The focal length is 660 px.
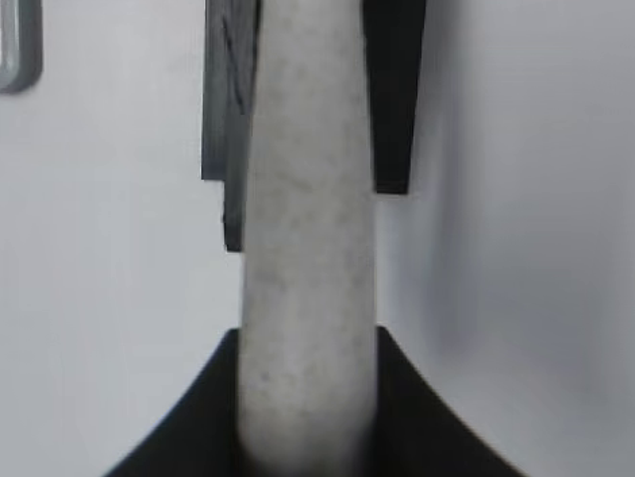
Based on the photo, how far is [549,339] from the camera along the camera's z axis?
264mm

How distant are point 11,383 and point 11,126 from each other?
0.348ft

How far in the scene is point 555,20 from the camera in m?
0.239

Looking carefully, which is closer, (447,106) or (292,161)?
(292,161)

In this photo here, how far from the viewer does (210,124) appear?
24.8cm

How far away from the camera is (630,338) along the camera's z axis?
0.862ft

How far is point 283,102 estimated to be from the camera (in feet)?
0.273

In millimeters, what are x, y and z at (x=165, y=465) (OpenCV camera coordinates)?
(-17, 26, 76)

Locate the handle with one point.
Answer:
[304,185]

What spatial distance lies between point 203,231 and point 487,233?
110mm

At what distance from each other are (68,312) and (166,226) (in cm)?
5.5

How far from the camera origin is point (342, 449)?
0.271ft

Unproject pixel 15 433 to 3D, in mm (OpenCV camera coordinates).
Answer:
(-128, 82, 282)

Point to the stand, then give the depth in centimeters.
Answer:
(393, 79), 24.1 centimeters

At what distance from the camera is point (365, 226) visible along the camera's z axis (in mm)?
86

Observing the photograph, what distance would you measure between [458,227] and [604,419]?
10.0cm

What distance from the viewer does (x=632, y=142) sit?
0.247 m

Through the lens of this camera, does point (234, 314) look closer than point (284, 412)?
No
